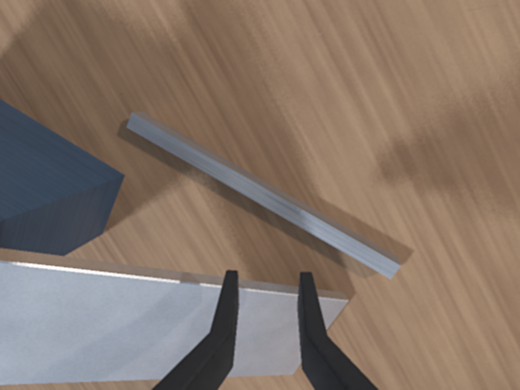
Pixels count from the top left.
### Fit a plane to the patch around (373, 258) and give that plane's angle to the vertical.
about 89°

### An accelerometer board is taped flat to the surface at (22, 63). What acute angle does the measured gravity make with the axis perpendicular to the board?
about 0°

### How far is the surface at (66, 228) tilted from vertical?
about 0°

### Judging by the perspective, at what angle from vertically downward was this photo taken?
about 21°

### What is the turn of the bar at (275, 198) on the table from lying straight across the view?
about 27°

